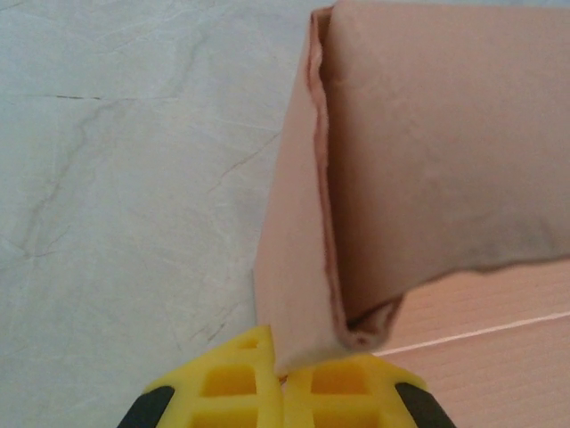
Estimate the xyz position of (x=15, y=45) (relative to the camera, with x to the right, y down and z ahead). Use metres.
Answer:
(-0.116, -0.074, 0.152)

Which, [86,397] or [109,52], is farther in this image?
[109,52]

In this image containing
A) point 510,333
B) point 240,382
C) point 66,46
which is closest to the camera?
point 240,382

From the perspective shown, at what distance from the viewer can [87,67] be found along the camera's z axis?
15.4 cm

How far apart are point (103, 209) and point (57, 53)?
0.08 m

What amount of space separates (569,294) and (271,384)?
0.14m

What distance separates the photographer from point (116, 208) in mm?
133

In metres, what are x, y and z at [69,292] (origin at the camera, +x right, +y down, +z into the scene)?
(-0.073, 0.026, 0.119)

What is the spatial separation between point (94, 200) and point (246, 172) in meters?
0.06

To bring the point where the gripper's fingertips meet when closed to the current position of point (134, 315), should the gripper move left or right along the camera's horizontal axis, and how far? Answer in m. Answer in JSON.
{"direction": "left", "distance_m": 0.051}

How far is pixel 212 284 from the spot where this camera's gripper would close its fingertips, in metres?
0.04

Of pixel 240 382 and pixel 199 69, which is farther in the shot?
pixel 199 69

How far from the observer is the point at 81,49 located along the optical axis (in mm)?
157

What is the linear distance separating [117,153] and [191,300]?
6.7 centimetres

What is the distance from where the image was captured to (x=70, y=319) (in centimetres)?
11.6

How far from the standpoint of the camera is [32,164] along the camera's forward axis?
13.4cm

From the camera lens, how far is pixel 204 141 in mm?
149

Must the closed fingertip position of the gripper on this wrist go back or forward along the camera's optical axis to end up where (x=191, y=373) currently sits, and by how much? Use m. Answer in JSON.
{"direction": "back", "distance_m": 0.025}

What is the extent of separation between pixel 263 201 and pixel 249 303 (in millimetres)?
41

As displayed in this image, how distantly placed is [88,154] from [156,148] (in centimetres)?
2.6

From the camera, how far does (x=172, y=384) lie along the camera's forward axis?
6.3 centimetres

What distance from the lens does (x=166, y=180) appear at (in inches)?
5.52

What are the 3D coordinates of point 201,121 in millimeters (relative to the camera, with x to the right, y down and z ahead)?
(-34, -41, 153)

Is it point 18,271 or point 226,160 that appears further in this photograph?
point 226,160

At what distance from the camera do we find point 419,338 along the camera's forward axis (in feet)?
0.42

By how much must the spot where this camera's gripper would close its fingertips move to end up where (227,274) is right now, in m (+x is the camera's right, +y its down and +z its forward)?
(-0.020, -0.013, 0.037)

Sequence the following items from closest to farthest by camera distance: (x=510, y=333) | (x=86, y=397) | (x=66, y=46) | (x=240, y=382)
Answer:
(x=240, y=382) < (x=86, y=397) < (x=510, y=333) < (x=66, y=46)
